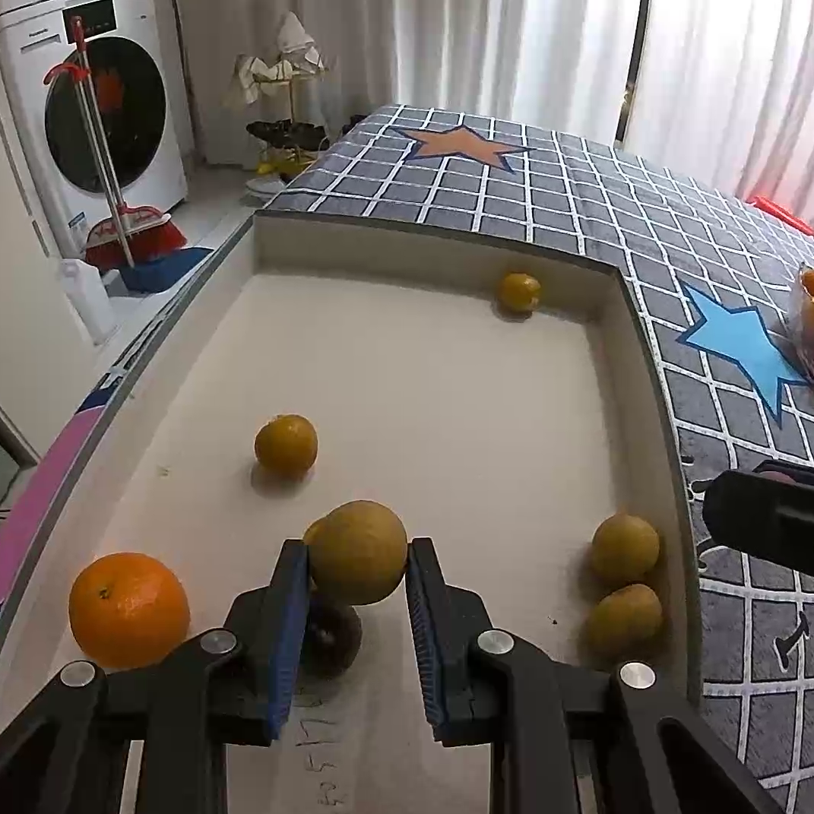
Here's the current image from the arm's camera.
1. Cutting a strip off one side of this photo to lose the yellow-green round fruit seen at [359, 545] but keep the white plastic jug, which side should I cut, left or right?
right
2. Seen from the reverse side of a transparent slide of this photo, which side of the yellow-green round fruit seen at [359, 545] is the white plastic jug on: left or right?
right
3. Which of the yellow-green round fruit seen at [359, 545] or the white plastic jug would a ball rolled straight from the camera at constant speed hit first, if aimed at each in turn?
the yellow-green round fruit
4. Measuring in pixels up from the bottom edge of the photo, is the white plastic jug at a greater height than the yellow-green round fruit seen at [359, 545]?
yes
